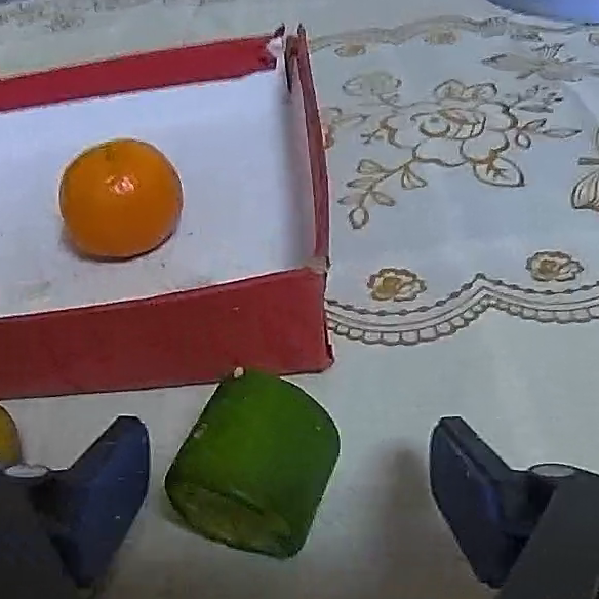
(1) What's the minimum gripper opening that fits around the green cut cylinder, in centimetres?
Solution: 3.0
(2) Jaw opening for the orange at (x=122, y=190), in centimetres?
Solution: 4.2
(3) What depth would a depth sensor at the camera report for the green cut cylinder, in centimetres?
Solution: 14.4
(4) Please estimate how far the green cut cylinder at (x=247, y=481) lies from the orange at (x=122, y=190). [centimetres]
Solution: 13.0
